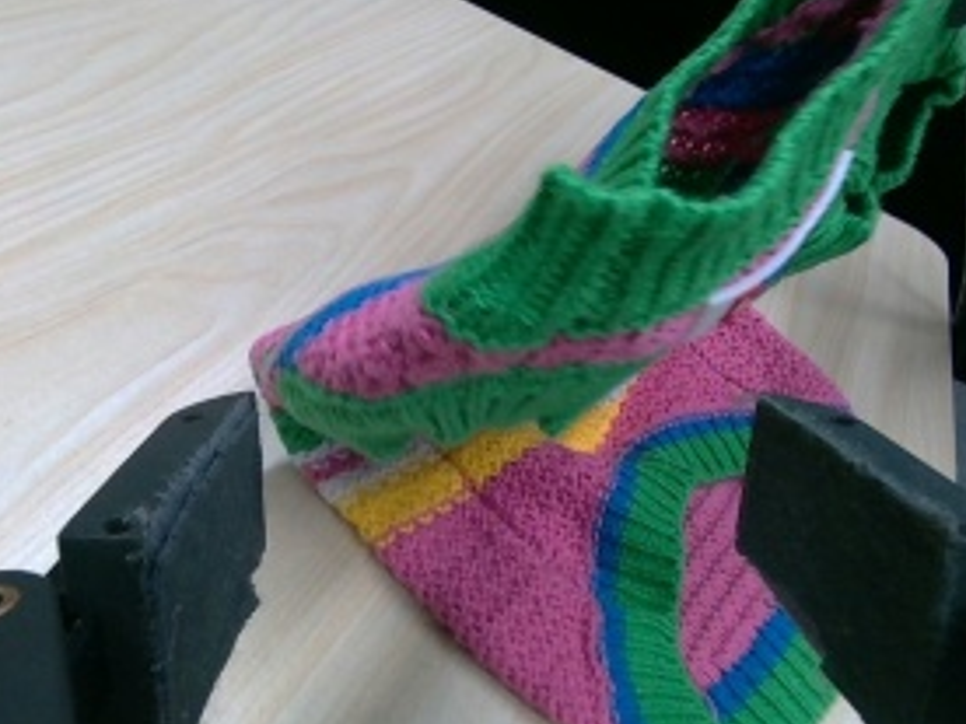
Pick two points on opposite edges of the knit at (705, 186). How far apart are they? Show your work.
Physical size ≈ 13.5 cm
Opposite edges: (350, 443), (943, 16)
Size in pixels = √((943 - 350)² + (443 - 16)²) = 731 px
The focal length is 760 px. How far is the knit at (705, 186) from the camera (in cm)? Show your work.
Distance from the camera = focal length · physical size / size in pixels = 760 · 13.5 / 731 = 14.0 cm
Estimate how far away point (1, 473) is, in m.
0.17
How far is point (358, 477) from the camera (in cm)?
18.9
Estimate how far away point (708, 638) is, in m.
0.18
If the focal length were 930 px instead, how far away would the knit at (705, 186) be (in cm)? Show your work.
Distance from the camera = focal length · physical size / size in pixels = 930 · 13.5 / 731 = 17.2 cm
